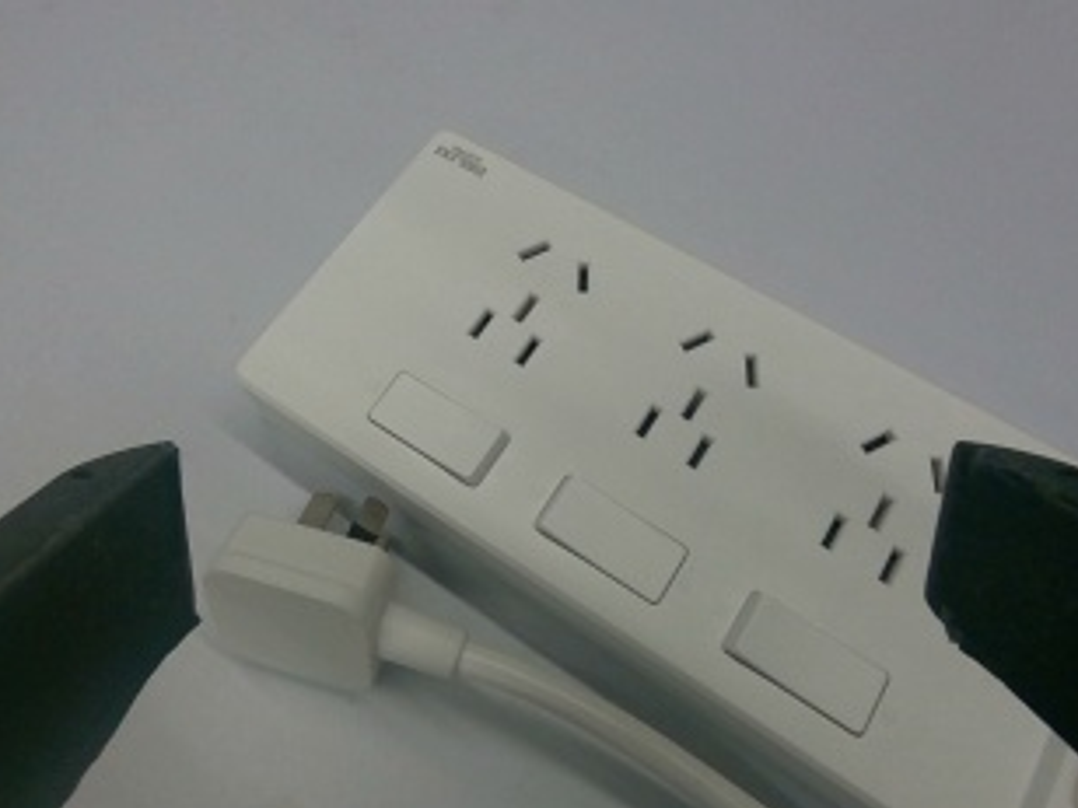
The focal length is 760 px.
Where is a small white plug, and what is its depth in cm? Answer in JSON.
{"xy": [299, 585], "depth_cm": 14.5}
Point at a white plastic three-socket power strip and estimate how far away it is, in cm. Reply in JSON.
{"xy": [652, 459], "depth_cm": 16.3}
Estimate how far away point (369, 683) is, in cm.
16.1
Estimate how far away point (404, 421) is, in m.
0.168
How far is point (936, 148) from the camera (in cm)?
21.7
